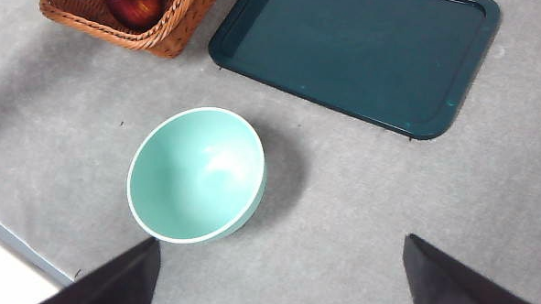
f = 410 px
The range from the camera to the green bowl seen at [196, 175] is 39.9 cm.
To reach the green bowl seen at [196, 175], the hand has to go left.
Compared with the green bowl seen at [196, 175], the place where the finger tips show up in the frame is lower.
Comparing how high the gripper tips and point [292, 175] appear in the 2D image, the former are lower.
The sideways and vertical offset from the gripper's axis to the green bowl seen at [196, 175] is 8.3 cm to the left and 9.5 cm down.
